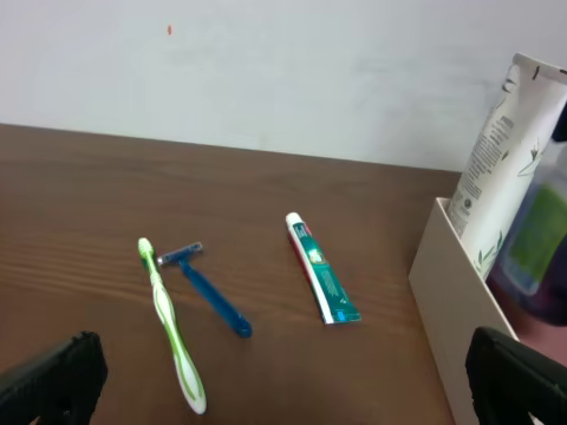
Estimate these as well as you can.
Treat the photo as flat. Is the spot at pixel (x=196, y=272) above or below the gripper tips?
Above.
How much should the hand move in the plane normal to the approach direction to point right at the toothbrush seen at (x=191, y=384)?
5.5 centimetres to the left and 14.0 centimetres down.
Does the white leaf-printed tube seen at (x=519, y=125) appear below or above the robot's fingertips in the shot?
Above.
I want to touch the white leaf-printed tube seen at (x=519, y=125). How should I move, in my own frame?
16.0 centimetres to the right, 1.4 centimetres up and 18.1 centimetres forward.
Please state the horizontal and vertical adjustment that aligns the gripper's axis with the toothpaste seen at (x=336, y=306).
5.0 centimetres to the right and 14.1 centimetres down.
